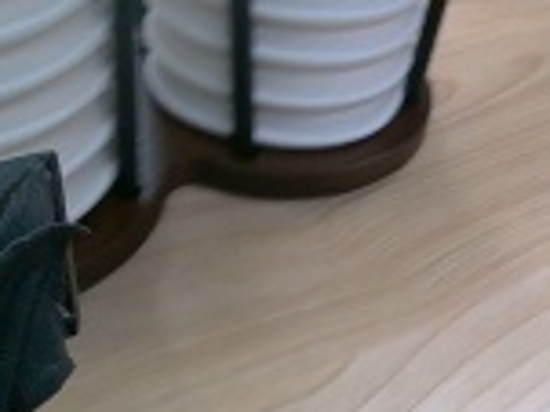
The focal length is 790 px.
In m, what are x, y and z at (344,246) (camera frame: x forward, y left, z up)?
(0.231, -0.021, -0.012)

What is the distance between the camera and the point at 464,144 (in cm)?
27.1

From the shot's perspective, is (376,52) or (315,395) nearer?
(315,395)

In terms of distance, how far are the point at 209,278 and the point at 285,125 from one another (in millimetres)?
52

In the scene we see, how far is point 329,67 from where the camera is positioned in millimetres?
226

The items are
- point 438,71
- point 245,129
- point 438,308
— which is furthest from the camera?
point 438,71

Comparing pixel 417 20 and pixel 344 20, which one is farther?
pixel 417 20

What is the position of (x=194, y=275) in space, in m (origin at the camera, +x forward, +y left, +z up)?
(0.221, 0.021, -0.019)

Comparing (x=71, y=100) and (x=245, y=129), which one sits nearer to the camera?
(x=71, y=100)

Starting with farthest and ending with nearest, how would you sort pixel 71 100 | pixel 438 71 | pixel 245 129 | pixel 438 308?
pixel 438 71
pixel 245 129
pixel 438 308
pixel 71 100

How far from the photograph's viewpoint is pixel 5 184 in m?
0.085

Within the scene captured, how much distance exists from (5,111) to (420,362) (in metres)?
0.114

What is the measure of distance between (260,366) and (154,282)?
0.039 meters

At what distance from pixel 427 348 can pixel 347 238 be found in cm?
4.4

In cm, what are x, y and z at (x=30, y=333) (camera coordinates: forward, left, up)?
(8.7, 2.5, -1.3)

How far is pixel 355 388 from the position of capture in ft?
0.637

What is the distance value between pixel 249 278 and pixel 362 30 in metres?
0.076

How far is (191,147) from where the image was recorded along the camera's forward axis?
0.244 m

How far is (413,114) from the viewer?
26.3 cm

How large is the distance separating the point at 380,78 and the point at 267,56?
0.038 metres

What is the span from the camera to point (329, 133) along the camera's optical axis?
242mm

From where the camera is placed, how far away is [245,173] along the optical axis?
238 mm

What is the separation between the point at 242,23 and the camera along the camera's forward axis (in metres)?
0.212
